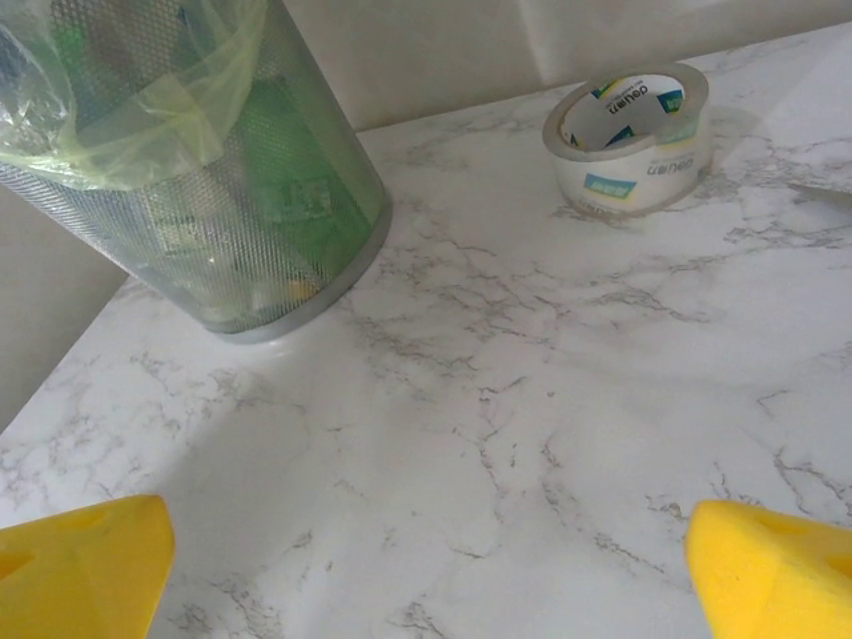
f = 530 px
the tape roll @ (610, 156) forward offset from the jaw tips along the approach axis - 25.8cm.
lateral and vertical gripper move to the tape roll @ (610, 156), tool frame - Right by 10.8cm, up by 3.3cm.
